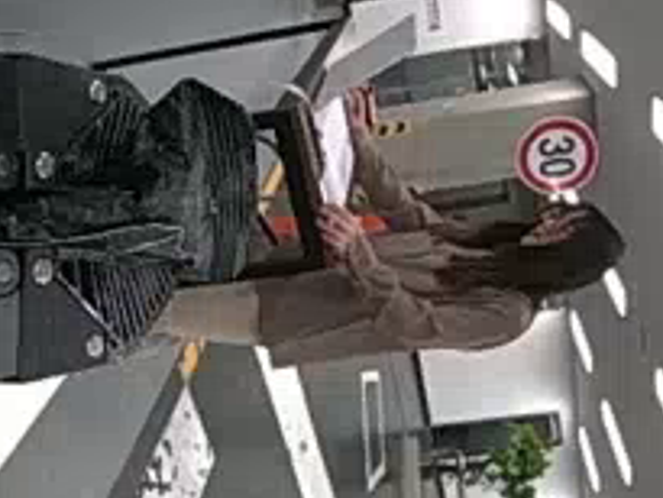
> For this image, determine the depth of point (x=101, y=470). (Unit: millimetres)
about 2287 mm
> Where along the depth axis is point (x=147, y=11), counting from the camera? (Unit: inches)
about 122.3 in
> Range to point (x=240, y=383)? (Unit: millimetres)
about 3614 mm
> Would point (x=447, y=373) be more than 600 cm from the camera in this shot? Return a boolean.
true
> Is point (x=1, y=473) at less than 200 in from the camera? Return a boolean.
true
